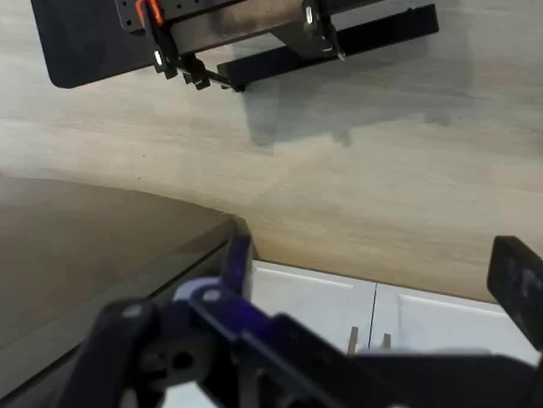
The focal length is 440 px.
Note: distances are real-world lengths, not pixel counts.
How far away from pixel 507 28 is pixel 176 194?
1085 mm

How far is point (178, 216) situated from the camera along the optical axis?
124.3 cm

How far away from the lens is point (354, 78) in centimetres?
127.1

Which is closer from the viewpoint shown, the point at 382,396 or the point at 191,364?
the point at 382,396

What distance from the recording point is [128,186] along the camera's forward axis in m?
1.528

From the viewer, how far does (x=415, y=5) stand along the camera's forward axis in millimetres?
1201

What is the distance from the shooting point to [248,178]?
1.408 meters

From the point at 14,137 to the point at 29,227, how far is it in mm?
768

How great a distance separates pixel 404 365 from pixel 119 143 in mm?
1535

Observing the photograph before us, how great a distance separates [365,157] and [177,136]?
23.95 inches

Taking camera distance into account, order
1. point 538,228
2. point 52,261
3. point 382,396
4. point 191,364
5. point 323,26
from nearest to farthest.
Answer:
1. point 382,396
2. point 191,364
3. point 323,26
4. point 52,261
5. point 538,228

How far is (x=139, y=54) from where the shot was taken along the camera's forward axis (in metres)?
0.636

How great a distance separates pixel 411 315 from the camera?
39.46 inches

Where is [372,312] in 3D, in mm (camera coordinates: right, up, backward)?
(230, -246, -998)

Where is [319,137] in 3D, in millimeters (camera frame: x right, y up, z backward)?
(144, 201, -1328)

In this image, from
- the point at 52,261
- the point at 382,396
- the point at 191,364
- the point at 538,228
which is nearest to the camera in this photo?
the point at 382,396

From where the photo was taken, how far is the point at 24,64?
1.557 meters

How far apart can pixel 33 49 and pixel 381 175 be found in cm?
124.2

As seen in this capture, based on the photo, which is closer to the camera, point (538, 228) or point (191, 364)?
point (191, 364)

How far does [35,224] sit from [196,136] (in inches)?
22.03

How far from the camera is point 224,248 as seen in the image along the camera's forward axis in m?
1.271

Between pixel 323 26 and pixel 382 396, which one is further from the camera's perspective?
pixel 323 26

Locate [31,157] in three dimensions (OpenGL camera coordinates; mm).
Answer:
(-859, 166, -1617)
